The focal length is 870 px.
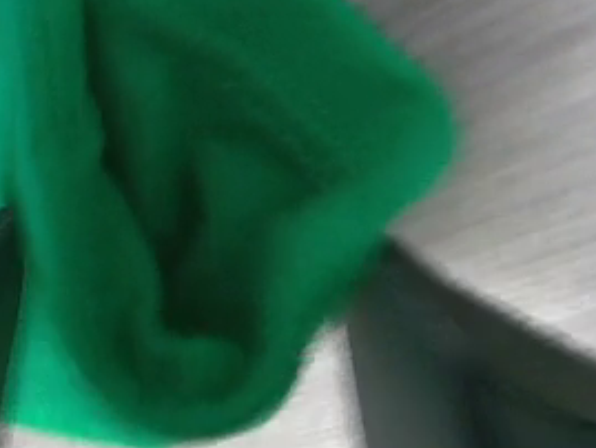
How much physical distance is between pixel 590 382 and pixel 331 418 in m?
0.107

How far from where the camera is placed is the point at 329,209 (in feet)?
0.430

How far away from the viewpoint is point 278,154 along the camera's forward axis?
13.1 cm

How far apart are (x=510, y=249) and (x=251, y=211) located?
4.7 centimetres

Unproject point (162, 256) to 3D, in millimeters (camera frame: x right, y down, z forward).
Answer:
(-22, 5, 138)

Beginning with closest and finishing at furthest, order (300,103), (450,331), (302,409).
(450,331)
(300,103)
(302,409)

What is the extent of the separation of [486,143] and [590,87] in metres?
0.018

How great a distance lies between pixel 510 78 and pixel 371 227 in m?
0.031

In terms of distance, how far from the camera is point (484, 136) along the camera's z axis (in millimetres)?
141

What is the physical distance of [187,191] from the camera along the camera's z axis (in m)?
0.136

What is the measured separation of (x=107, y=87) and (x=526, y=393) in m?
0.082

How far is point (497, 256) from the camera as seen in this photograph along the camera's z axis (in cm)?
15.3

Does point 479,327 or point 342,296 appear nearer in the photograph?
point 479,327

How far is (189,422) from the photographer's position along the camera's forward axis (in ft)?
0.451

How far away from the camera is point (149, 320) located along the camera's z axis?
0.137 meters

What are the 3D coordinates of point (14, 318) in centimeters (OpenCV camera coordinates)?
(-4.5, 1.5, 13.5)

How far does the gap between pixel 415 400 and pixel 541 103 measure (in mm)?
57

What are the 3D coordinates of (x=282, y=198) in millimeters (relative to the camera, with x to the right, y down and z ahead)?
(-3, -4, 133)

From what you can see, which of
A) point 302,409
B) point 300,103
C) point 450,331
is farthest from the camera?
point 302,409

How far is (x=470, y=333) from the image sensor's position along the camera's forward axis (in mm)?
95

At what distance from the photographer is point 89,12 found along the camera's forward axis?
5.04 inches

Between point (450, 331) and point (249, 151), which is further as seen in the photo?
point (249, 151)
